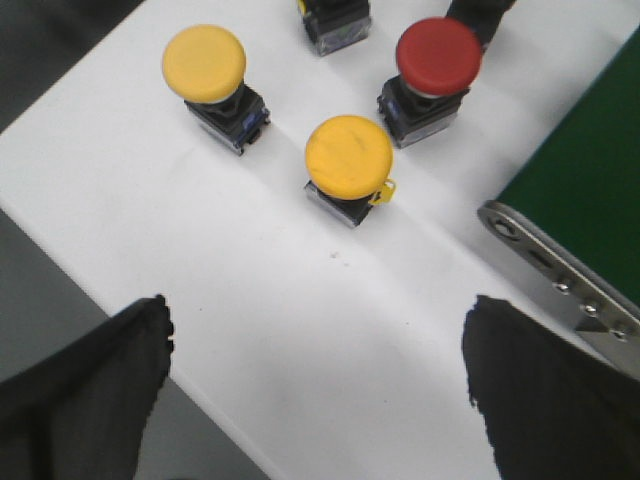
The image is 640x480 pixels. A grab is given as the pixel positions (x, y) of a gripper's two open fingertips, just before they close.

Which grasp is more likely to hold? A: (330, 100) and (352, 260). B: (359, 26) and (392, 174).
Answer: A

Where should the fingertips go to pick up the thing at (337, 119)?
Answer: [[286, 171], [409, 182]]

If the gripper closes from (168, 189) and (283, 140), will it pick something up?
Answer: No

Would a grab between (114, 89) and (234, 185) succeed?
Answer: No

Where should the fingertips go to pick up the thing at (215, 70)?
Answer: [[162, 117], [272, 67]]

